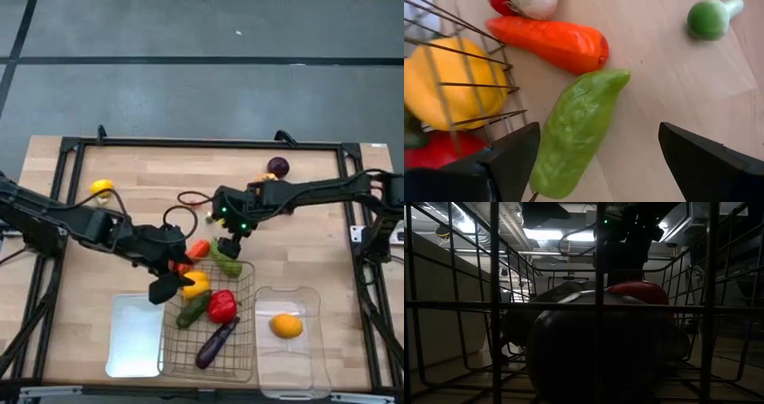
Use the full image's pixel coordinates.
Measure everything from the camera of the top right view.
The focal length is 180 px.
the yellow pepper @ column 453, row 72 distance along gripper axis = 2 inches.
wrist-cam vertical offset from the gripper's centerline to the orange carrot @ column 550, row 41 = Up by 2 inches.
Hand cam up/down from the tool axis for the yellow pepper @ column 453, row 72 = Up.
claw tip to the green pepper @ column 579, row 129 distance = 1 inch.
